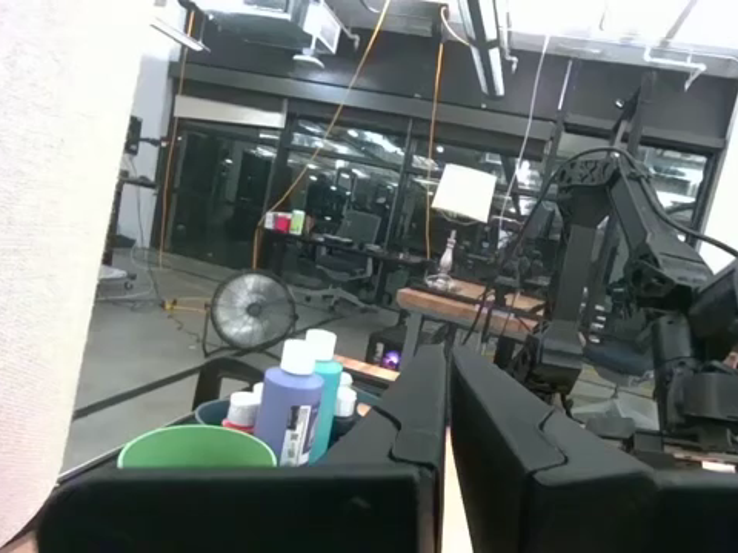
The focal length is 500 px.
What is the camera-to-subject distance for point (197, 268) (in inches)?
192.15

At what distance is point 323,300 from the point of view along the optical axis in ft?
15.01

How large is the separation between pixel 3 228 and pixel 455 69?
432.1cm

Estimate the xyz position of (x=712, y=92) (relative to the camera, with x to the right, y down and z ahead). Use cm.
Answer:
(263.3, -141.1, 358.2)

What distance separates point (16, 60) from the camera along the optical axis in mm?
296

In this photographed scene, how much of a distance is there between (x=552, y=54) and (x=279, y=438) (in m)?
4.29

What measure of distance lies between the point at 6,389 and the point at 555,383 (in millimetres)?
624

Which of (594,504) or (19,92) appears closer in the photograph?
(594,504)

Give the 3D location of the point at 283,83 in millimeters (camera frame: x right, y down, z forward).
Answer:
(-755, -1732, 4551)

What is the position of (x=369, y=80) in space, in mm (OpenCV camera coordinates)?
(16, -1715, 4376)

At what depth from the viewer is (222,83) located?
4692mm

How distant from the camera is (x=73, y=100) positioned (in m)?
0.33

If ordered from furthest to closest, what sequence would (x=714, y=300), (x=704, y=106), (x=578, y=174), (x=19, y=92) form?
(x=704, y=106) > (x=578, y=174) > (x=714, y=300) > (x=19, y=92)

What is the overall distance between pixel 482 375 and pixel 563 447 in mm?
26

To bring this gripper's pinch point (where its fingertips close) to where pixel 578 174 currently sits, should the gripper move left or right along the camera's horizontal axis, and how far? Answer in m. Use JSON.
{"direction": "right", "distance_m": 0.272}

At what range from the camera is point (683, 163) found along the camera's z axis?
3.66 metres

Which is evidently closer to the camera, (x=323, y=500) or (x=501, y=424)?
(x=323, y=500)

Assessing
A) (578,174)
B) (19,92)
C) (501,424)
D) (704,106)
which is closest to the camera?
(501,424)

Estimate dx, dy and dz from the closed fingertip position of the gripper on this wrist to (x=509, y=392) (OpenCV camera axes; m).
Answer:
(0.003, -0.001, -0.029)

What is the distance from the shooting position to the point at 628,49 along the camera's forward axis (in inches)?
143.32

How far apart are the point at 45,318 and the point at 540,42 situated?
14.193 feet

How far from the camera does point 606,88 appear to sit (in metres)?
3.80

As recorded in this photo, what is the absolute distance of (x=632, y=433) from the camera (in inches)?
15.28

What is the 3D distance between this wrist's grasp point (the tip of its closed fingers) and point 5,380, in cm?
34.9

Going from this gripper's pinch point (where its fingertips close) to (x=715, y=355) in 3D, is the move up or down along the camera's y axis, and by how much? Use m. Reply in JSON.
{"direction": "down", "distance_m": 0.050}

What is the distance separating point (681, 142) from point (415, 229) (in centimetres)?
221.9

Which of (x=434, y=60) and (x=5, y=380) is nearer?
(x=5, y=380)
